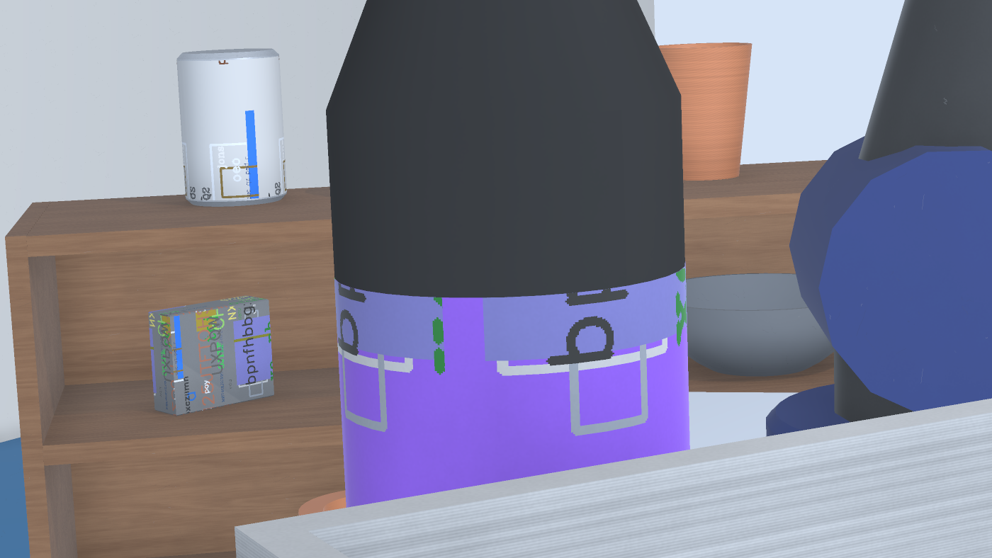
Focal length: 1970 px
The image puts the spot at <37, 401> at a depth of 131.5 cm.
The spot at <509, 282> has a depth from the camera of 39.0 cm.
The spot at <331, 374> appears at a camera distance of 151.7 cm.
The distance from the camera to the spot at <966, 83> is 72.2 cm.
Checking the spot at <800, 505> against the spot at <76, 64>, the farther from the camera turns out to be the spot at <76, 64>.
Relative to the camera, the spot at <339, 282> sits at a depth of 41.6 cm.
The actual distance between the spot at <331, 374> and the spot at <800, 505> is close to 114.5 cm.
